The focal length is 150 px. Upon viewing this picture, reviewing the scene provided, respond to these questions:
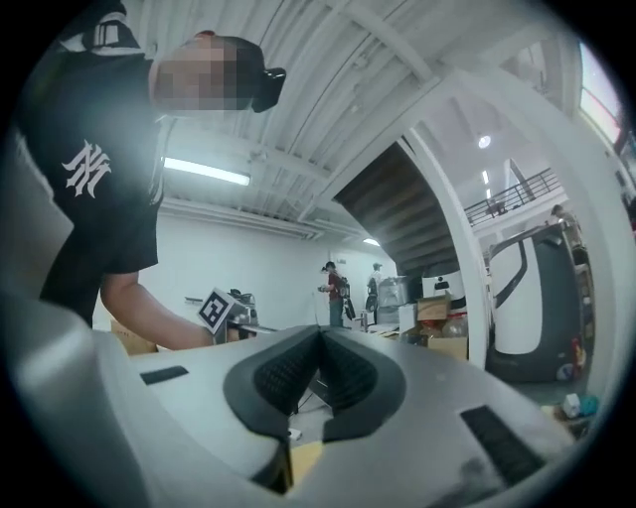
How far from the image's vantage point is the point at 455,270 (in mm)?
1280

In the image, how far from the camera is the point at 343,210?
268.1 centimetres

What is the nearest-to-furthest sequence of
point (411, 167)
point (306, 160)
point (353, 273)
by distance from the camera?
1. point (411, 167)
2. point (306, 160)
3. point (353, 273)

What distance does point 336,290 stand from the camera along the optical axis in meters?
2.801

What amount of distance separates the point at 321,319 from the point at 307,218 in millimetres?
2180

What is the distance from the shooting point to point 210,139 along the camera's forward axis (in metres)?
1.241

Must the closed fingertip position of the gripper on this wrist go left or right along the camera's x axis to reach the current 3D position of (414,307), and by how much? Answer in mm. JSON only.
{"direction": "right", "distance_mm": 1020}

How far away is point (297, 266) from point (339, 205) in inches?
60.99

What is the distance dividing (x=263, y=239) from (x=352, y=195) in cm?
192.1

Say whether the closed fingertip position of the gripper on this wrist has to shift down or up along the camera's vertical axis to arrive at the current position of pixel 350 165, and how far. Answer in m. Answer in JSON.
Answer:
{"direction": "up", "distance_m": 1.100}

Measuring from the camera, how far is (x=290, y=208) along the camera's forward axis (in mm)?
2937

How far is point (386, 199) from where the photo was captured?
207.7cm

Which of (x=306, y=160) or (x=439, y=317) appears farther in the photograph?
(x=306, y=160)

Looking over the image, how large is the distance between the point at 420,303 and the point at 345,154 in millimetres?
2008

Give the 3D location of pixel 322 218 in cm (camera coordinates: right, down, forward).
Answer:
(6.5, -64.1, 300.7)

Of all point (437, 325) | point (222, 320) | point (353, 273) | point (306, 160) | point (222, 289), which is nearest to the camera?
point (222, 320)

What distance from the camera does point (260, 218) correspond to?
2.617 m

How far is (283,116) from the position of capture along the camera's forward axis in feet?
4.127

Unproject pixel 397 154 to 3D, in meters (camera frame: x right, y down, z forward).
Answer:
(0.955, -1.181, 1.536)

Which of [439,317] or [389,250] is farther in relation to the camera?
[389,250]

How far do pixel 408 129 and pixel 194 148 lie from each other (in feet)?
8.371

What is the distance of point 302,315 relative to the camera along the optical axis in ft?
9.604

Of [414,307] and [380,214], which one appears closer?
[414,307]

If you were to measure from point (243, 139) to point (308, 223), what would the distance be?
1815 millimetres

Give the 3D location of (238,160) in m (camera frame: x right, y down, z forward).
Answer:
(-1.094, -1.229, 1.720)

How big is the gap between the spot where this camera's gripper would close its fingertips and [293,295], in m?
3.028

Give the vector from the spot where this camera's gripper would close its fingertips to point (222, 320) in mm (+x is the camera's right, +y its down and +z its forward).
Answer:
(-153, 64, 102)
